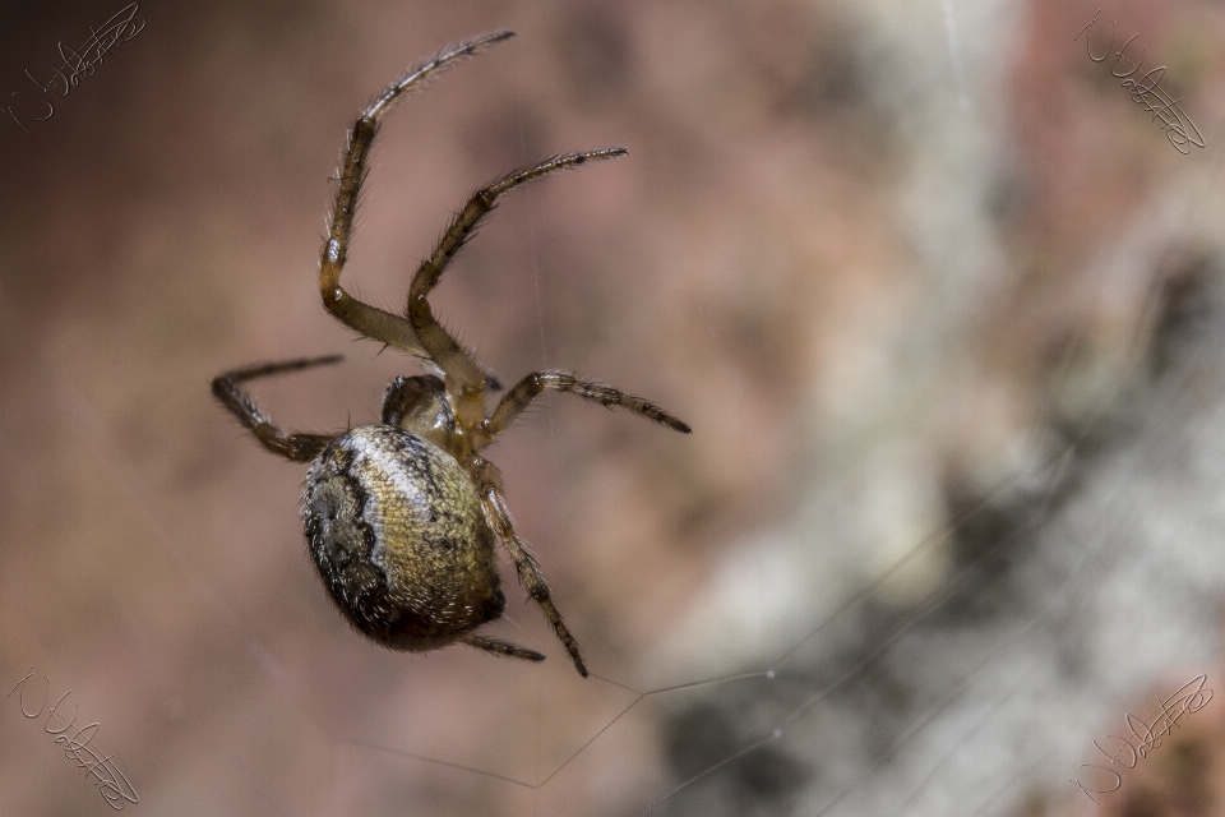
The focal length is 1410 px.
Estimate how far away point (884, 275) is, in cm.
4.7
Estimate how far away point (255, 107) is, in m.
0.046
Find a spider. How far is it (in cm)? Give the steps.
Location: (423, 439)
Edge pixels: (412, 72), (423, 649)
Size in pixels = √((423 - 412)² + (649 - 72)²) = 577 px
Physical size ≈ 1.5 cm
Depth = focal length · physical size / size in pixels = 1410 · 1.5 / 577 = 3.7 cm
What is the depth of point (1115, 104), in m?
0.042
